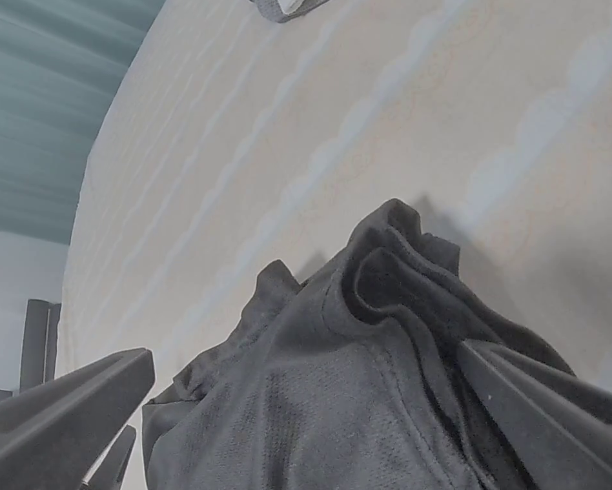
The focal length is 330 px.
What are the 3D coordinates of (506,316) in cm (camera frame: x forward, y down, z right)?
(10.4, 2.6, 6.7)

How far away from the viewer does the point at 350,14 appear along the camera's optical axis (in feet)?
0.59

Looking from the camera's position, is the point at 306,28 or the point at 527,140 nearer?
the point at 527,140

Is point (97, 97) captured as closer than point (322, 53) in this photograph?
No

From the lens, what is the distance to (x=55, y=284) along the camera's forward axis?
211.4 centimetres

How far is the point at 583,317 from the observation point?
3.38 inches

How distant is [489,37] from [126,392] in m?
0.18

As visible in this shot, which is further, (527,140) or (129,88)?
(129,88)

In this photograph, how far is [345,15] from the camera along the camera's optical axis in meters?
0.18

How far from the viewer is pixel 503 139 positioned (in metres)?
0.11

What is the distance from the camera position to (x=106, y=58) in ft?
4.00

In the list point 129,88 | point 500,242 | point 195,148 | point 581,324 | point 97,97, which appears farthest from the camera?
point 97,97

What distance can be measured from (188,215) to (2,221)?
2523 mm

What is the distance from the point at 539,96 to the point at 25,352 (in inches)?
105.92

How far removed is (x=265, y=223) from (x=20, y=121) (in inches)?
75.24

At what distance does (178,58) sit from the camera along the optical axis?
1.563 feet

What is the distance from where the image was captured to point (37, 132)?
140.5 cm

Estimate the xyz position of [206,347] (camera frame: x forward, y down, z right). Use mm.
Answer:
(239, 76, -71)

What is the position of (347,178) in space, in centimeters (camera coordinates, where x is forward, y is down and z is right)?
(16.5, -3.3, 2.1)

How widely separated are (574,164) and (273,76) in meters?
0.21

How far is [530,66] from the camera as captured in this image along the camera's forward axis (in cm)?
10.2

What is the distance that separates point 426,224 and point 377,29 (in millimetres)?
117

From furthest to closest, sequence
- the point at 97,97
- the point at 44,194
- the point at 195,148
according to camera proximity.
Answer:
the point at 44,194 → the point at 97,97 → the point at 195,148
